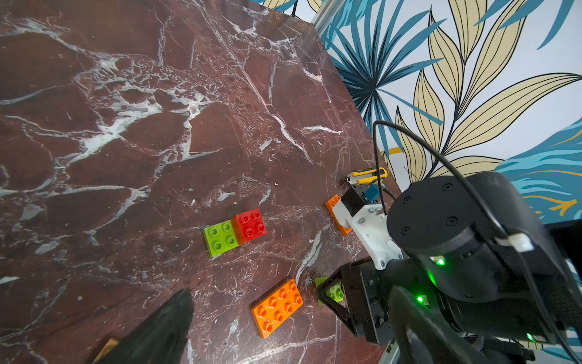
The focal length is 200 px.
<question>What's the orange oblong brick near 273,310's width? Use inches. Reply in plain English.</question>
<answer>Side to side, the width of the orange oblong brick near 273,310 is about 1.4 in.</answer>
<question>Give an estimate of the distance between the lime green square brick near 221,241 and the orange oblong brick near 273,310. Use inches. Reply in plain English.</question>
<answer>Straight-line distance, the lime green square brick near 221,241 to the orange oblong brick near 273,310: 3.9 in.</answer>
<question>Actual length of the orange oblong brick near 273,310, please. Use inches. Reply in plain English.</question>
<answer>The physical length of the orange oblong brick near 273,310 comes to roughly 2.5 in.</answer>
